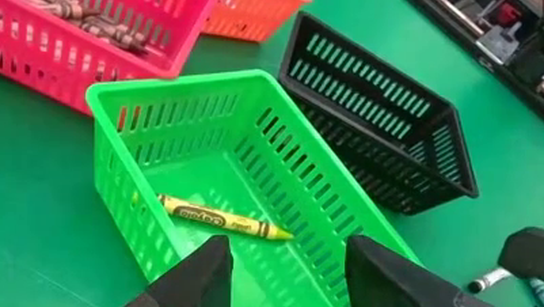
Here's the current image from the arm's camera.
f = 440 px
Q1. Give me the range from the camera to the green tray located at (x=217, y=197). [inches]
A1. ~10.3 inches

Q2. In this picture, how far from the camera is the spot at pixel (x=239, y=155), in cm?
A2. ~28.2 centimeters

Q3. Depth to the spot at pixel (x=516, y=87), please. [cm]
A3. ~74.2 centimeters

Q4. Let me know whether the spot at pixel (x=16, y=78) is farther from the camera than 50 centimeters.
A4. no

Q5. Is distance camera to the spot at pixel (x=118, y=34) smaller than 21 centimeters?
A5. no

